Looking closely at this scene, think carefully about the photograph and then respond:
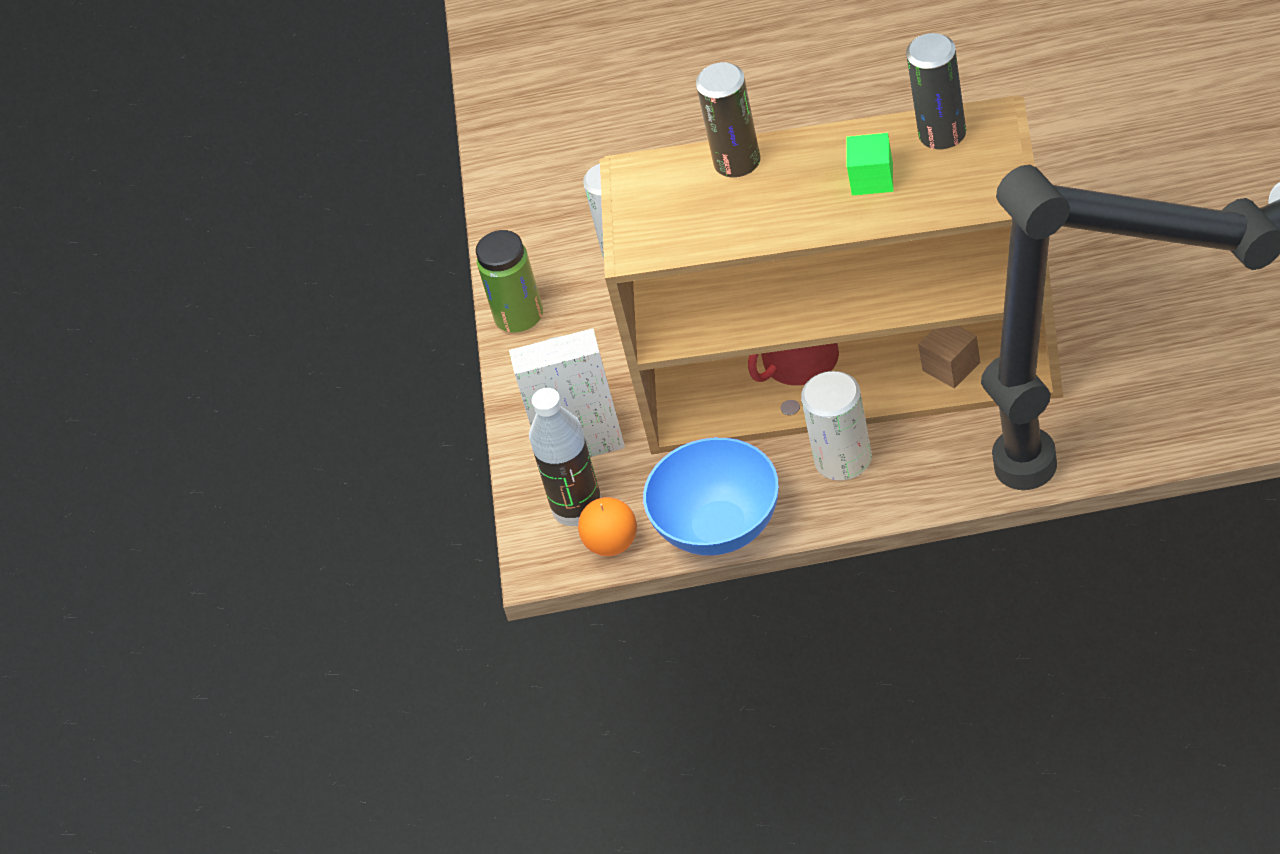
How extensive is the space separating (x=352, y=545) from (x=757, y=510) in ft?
4.172

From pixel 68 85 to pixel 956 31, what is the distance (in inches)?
78.15

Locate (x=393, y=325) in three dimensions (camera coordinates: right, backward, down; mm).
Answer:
(-381, -5214, -157)

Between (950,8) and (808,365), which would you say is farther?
(950,8)

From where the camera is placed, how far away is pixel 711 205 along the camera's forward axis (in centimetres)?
370.8

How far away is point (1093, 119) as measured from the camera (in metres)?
4.119

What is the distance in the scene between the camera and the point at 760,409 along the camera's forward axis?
12.787 ft

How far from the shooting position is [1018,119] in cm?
371.3

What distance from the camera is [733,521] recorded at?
3.808 metres

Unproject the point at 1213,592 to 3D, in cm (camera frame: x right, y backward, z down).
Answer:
(78.9, -463.4, 22.8)

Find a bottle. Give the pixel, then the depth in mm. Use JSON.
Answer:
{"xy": [562, 458], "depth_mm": 3755}

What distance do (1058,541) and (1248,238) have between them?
3.919 ft

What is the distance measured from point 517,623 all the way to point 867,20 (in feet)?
3.455

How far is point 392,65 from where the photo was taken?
18.345ft

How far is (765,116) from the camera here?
4217mm

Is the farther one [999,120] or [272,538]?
[272,538]

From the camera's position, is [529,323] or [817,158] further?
[529,323]

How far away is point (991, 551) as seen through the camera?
4.743 m
